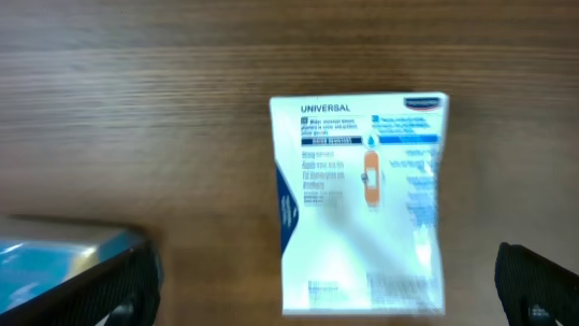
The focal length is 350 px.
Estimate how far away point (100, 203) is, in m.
0.206
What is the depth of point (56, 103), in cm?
20.1
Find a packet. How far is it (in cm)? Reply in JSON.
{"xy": [358, 142], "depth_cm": 15.9}
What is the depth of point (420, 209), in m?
0.161
